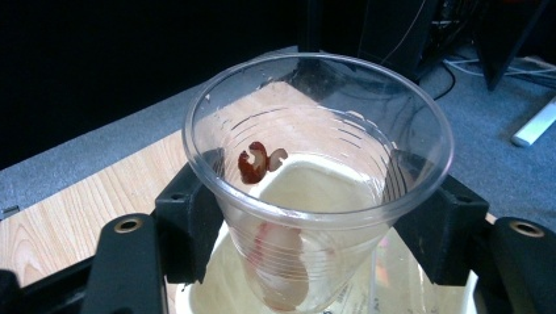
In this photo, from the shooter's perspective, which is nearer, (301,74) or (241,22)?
(301,74)

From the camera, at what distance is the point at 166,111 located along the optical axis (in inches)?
53.44

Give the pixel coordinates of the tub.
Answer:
(216, 291)

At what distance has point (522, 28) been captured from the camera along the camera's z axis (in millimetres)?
1127

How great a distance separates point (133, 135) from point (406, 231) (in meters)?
1.349

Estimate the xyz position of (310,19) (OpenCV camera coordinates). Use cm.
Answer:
(15.5, -65.2, 134.8)

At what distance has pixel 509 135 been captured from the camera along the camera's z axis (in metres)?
1.269

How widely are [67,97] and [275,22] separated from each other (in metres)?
0.957

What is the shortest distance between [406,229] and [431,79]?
1764mm

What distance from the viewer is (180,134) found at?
491mm

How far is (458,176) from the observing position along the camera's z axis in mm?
1143

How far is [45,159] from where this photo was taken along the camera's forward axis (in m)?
1.168

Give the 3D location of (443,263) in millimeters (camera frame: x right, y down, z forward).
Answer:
(44, 28, 76)

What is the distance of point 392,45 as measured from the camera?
4.229 ft

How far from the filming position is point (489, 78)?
4.337 ft

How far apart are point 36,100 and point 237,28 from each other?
2.734ft

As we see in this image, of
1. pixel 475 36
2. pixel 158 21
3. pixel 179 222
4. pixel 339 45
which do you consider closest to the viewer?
pixel 179 222

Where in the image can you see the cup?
(317, 191)

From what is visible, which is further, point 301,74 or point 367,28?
point 367,28
